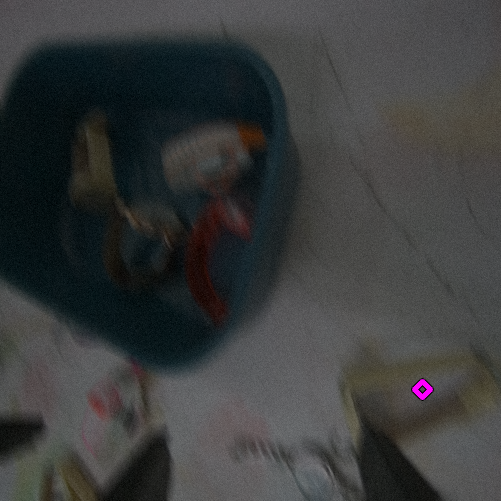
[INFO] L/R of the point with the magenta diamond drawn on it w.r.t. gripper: right
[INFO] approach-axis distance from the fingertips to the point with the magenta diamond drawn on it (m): 0.064
